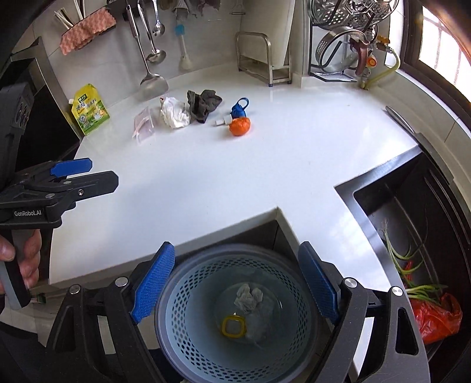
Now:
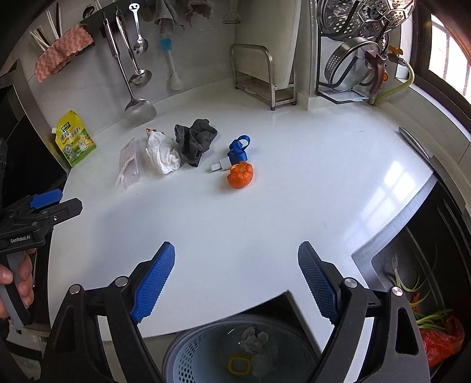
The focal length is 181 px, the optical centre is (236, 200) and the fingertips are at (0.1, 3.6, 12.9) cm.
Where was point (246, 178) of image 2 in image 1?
[245, 126]
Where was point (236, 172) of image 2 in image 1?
[237, 122]
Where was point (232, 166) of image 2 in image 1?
[233, 119]
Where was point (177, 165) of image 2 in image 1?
[187, 122]
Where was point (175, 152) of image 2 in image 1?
[186, 112]
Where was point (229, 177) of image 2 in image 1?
[231, 125]
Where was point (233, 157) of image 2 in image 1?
[235, 114]
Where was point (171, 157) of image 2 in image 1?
[183, 115]
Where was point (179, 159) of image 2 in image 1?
[189, 117]
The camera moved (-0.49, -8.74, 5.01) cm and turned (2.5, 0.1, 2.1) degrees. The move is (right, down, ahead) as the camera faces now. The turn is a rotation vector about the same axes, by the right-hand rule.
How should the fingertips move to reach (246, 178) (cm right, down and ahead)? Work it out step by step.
In image 1: (245, 126)
Lens distortion: too large to triangulate
Estimated depth ≈ 26.3 cm
Right of the camera = (x - centre x) * depth / focal length = (246 - 236) * 26.3 / 181 = 1.5 cm
Down from the camera = (y - centre y) * depth / focal length = (178 - 200) * 26.3 / 181 = -3.2 cm
Offset = (right, down, depth) - fingertips = (1.5, -3.2, 26.3) - (0.1, 3.6, 12.9) = (1.4, -6.8, 13.4) cm
Is that point where the fingertips would close? no
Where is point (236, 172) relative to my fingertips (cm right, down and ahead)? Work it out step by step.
In image 1: (237, 122)
Lens distortion: too large to triangulate
Estimated depth ≈ 26.1 cm
Right of the camera = (x - centre x) * depth / focal length = (236 - 236) * 26.1 / 181 = 0.0 cm
Down from the camera = (y - centre y) * depth / focal length = (172 - 200) * 26.1 / 181 = -4.0 cm
Offset = (right, down, depth) - fingertips = (0.0, -4.0, 26.1) - (0.1, 3.6, 12.9) = (-0.1, -7.6, 13.2) cm
Is that point where the fingertips would close? no
